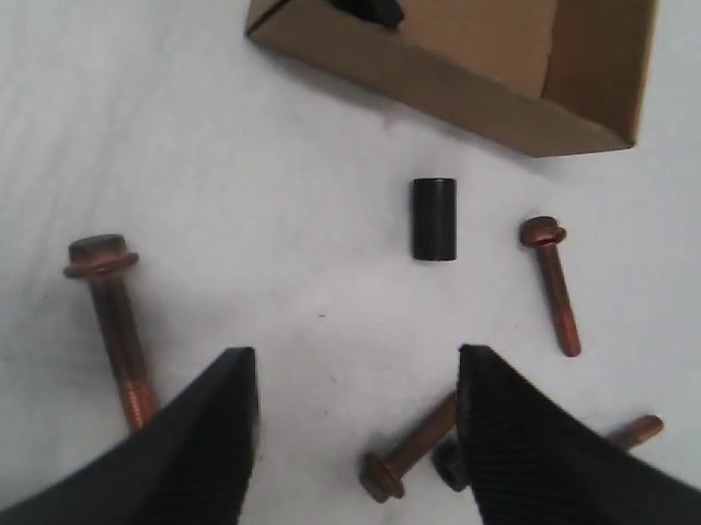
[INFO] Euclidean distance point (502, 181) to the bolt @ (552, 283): 2.2in
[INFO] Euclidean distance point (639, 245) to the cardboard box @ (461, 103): 6.1in
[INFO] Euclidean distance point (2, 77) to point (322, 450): 6.6in
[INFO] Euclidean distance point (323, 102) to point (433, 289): 3.6in
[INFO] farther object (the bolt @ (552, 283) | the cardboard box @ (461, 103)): The bolt
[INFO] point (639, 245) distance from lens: 11.8in
